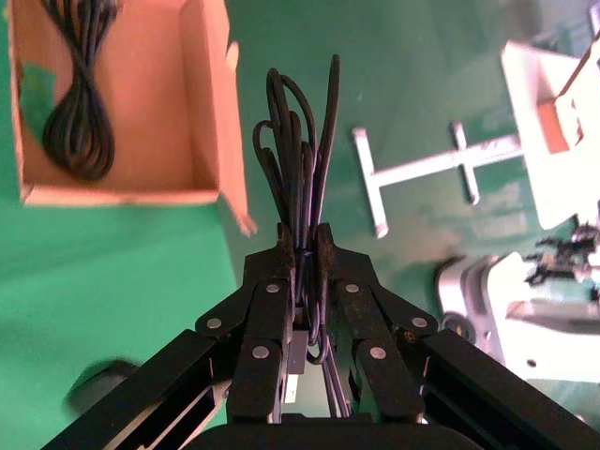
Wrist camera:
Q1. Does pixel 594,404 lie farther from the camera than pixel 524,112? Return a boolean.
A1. true

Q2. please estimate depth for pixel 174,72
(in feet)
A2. 1.5 ft or so.

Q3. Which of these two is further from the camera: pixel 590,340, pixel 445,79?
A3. Farther: pixel 445,79

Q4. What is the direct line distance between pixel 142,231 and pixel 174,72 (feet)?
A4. It's about 0.6 ft.

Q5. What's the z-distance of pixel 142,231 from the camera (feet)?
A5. The depth is 1.4 ft.

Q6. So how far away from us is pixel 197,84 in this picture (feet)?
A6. About 1.5 ft.

